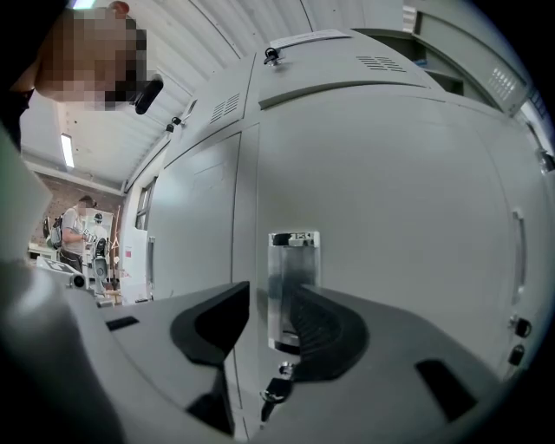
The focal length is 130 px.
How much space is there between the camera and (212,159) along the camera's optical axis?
178 millimetres

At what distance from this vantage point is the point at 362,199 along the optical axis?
0.091 meters

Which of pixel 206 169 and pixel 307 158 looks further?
pixel 206 169

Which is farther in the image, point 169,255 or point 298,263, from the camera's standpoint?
point 169,255

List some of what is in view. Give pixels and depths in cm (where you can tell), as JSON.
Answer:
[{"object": "door handle", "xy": [294, 287]}, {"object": "locker door", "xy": [390, 218], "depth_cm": 8.0}, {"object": "key", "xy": [276, 393]}]

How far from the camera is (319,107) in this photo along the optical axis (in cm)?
11.8

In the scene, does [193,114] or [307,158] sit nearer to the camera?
[307,158]

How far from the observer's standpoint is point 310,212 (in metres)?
0.108

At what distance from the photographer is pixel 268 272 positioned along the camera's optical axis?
11.2 cm

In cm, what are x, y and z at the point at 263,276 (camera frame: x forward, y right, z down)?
(11.6, -0.9, 5.0)

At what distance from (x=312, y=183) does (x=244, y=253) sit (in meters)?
0.093

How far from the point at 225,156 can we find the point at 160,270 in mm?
229

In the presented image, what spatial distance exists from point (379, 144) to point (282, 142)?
97 mm

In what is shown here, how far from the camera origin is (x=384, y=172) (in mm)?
85

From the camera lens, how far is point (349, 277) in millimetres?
86

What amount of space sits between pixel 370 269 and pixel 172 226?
269 mm

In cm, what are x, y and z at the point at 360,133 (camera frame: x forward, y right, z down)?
(9.6, 8.2, -8.4)

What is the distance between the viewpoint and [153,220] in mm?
229
